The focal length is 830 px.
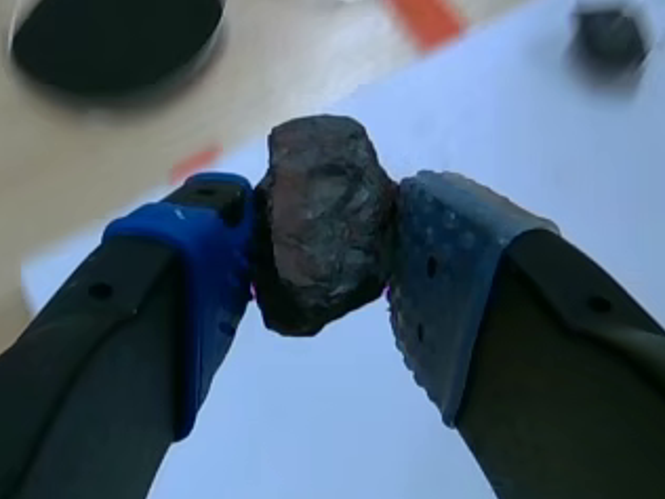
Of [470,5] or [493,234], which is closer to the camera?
[493,234]

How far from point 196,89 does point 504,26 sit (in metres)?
0.11

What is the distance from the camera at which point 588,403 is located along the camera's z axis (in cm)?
10.0

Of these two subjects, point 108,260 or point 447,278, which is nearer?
point 108,260

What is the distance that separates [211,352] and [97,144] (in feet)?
0.57

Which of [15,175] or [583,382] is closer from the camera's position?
[583,382]

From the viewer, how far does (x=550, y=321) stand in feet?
0.35

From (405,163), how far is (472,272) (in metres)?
0.16

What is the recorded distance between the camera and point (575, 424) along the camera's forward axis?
0.10 metres

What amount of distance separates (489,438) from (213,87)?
0.653ft

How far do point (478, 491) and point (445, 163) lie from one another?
10.4cm

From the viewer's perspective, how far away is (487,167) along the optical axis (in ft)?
0.93

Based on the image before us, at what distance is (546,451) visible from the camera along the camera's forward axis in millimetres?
110

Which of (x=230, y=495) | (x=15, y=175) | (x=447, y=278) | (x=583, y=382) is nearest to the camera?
(x=583, y=382)

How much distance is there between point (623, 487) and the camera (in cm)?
9.5

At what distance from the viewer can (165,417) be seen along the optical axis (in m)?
0.12

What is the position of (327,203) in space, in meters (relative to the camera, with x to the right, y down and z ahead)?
(-0.001, -0.008, 0.140)

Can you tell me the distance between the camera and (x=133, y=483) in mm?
107

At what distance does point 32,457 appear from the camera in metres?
0.07

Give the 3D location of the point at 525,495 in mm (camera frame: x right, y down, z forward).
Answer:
(25, 33, 117)

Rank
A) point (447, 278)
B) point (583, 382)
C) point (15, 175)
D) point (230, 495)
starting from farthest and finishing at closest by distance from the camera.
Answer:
1. point (15, 175)
2. point (230, 495)
3. point (447, 278)
4. point (583, 382)

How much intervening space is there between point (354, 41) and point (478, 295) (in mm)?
196

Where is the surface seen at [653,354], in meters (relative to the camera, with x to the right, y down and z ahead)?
(0.034, 0.011, 0.094)
